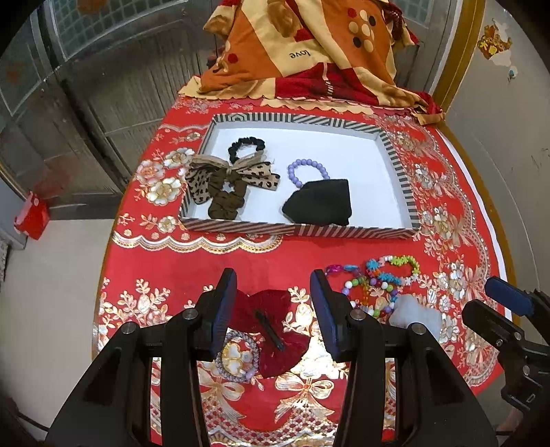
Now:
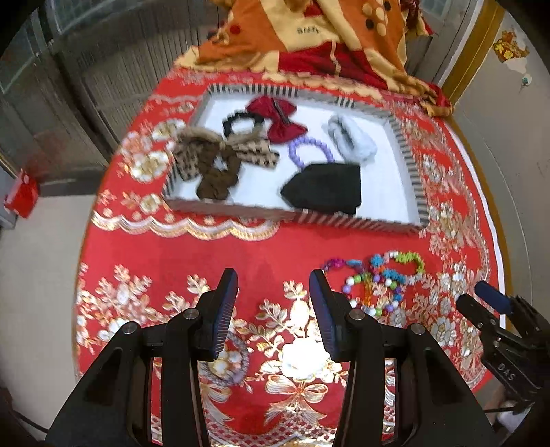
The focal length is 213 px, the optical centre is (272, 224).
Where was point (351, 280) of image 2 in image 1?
[349, 284]
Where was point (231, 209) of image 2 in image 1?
[239, 226]
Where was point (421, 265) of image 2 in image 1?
[416, 267]
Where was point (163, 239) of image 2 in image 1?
[179, 254]
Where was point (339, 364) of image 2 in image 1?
[342, 363]
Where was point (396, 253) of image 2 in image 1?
[391, 257]
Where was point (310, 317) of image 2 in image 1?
[313, 318]
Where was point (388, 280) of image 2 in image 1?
[385, 283]
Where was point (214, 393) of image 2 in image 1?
[228, 392]
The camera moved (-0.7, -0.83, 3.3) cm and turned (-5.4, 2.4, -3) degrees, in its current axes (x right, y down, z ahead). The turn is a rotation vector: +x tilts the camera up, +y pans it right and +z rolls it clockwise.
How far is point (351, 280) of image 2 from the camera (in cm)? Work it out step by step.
Same point in image 1: (349, 284)
Lens distortion: too large to triangulate
Depth ~ 21.9 cm
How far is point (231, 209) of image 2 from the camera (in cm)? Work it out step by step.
Same point in image 1: (239, 226)
Lens distortion: small
Without the rotation = (239, 226) rotated by (5.4, -2.4, 3) degrees = (230, 204)
Parallax in y = 204 - 209 = -5 px, too small to triangulate
Depth ~ 22.3 cm
